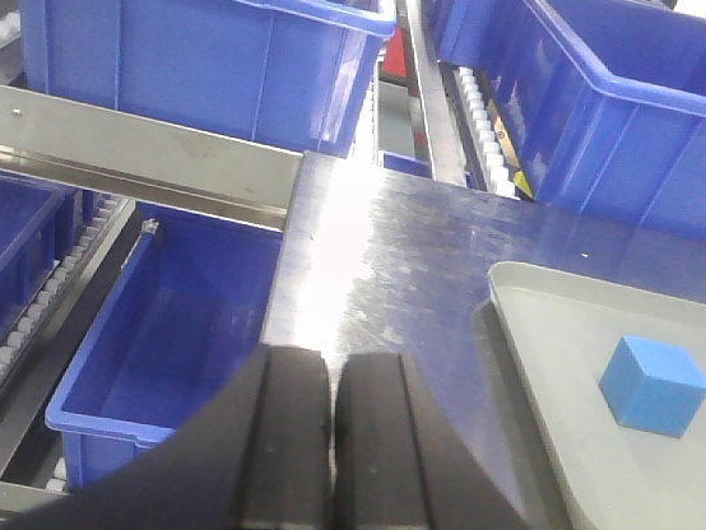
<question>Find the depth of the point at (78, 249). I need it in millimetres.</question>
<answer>Looks like 1173 mm.</answer>
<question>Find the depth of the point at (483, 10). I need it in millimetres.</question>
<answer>Looks like 935 mm.</answer>
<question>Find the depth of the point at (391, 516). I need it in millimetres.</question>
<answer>Looks like 75 mm.</answer>
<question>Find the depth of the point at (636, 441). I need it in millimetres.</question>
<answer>Looks like 326 mm.</answer>
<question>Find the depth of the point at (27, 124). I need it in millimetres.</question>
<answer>Looks like 587 mm.</answer>
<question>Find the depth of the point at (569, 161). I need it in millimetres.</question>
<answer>Looks like 624 mm.</answer>
